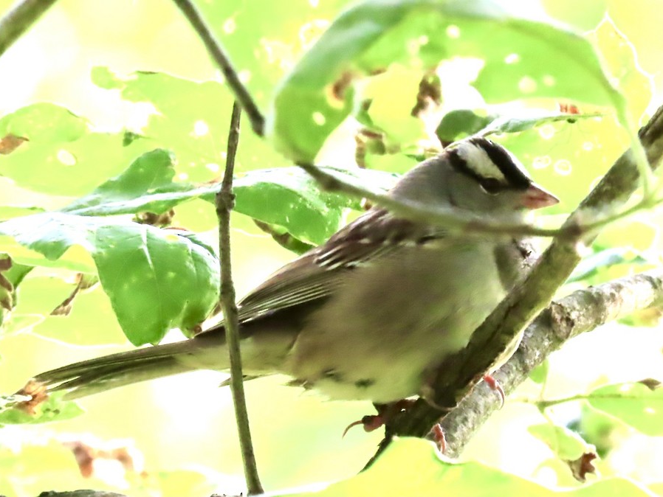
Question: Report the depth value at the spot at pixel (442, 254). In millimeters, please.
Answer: Approx. 427 mm.

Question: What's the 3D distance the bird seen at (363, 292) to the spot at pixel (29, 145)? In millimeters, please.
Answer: Approx. 122 mm.

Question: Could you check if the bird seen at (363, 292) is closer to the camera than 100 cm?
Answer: Yes.

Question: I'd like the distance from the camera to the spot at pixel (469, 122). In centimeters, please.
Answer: Approx. 38.6 cm.

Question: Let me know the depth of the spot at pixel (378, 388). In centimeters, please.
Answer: Approx. 42.9 cm.

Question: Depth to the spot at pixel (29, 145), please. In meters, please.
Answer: Approx. 0.385 m.

